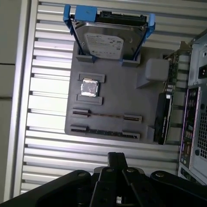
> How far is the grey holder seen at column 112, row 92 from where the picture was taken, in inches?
14
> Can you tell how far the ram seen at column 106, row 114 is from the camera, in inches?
14
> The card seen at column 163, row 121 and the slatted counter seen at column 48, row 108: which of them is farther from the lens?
slatted counter
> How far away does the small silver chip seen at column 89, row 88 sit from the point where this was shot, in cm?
35
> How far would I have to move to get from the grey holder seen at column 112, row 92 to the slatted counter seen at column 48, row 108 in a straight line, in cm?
14
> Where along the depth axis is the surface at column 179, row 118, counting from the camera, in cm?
37
